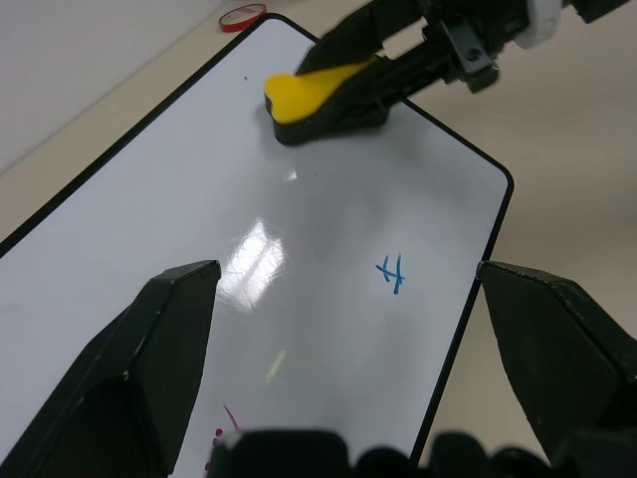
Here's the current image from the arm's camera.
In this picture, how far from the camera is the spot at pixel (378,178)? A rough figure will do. Approx. 23 cm
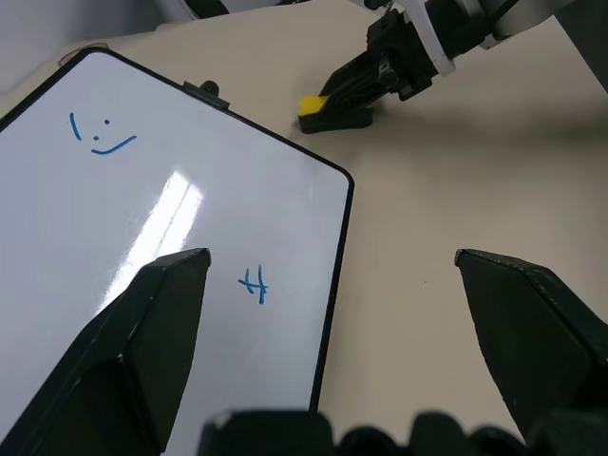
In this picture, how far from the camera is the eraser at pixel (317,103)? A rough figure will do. Approx. 34 cm
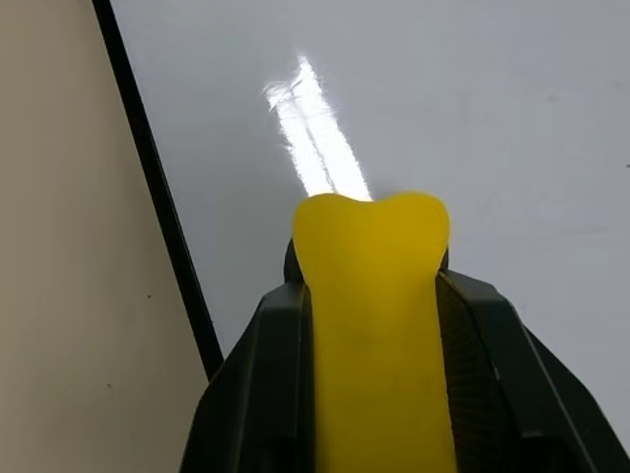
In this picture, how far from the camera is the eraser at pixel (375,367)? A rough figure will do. Approx. 8 cm
